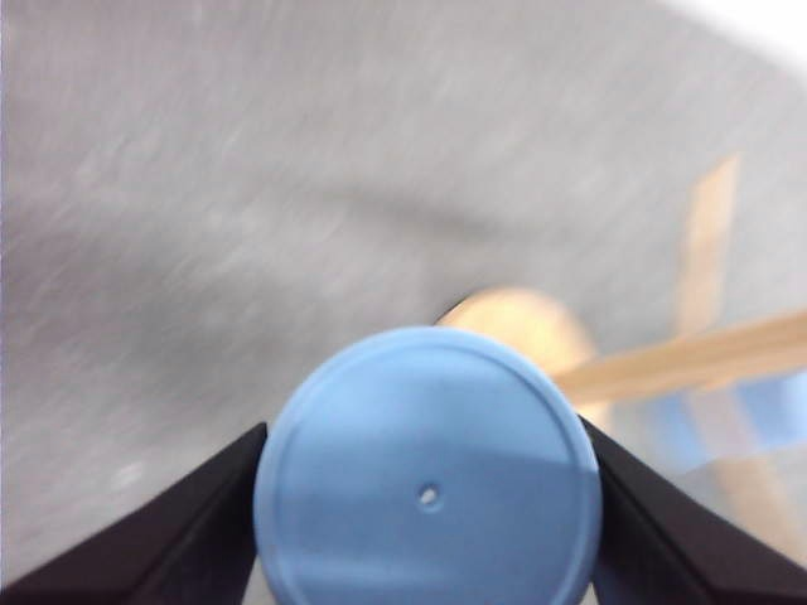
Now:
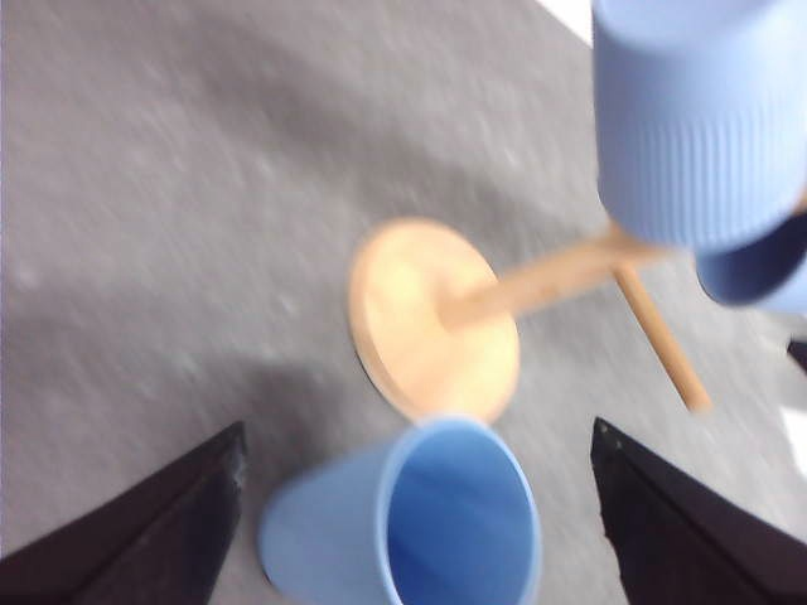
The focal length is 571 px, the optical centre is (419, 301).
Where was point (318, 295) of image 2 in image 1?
hidden
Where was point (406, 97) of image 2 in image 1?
[464, 158]
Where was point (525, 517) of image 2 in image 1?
out of view
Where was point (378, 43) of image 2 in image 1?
[430, 105]
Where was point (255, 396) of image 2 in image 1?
hidden
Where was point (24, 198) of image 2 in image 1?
[119, 402]
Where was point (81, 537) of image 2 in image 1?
on the gripper
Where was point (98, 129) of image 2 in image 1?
[173, 308]
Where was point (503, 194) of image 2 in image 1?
[578, 234]
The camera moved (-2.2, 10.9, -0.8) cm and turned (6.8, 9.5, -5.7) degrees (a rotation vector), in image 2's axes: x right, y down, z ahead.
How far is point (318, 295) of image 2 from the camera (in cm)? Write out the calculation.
In image 1: hidden, so can't triangulate
Depth by eye ≈ 34.2 cm
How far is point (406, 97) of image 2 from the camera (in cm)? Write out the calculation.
In image 1: (464, 158)
Lens distortion: small
Corrected for the turn = (464, 158) rotated by (-6.8, -9.5, 5.7) degrees = (380, 229)
Disparity in y = 229 - 97 = 132 px
Pixels from centre = 229 - 301 = -72 px
Depth = (focal length × move down - pixels from centre × move ahead) / disparity = (571 × 10.9 - (-72) × (-0.8)) / 132 = (6223.9 - 57.6) / 132 = 6166.3 / 132 = 46.7 cm
